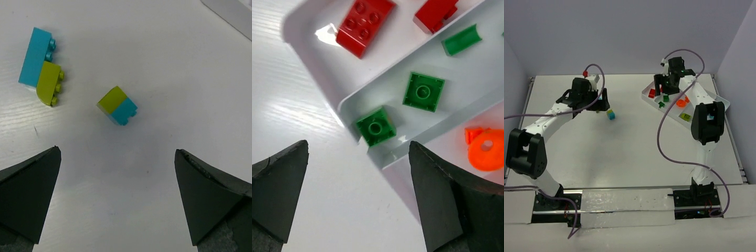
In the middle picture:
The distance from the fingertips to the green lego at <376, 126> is 7.7 centimeters.
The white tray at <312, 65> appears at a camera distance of 21.9 centimeters.
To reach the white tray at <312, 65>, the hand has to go left.
